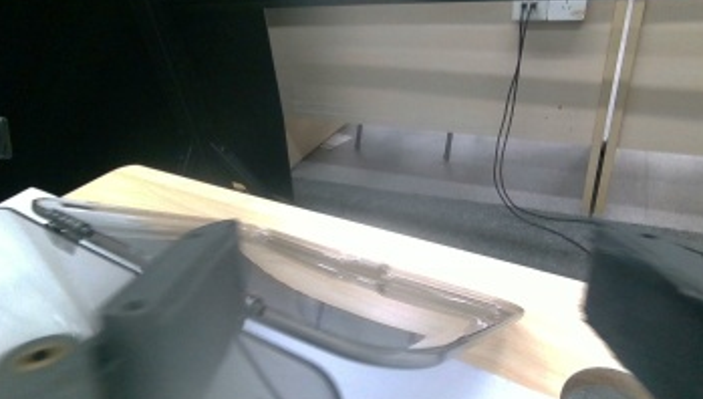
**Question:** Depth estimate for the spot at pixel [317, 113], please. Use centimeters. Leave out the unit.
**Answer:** 166.0

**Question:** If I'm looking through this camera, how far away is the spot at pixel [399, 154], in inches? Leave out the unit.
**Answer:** 73.6

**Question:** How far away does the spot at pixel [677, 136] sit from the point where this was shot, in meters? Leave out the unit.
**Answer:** 1.076

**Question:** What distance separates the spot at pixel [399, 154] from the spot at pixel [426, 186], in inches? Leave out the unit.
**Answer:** 11.3

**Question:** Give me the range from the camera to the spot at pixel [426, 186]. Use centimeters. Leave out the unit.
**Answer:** 163.2

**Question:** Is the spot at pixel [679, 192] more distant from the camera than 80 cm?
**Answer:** Yes.

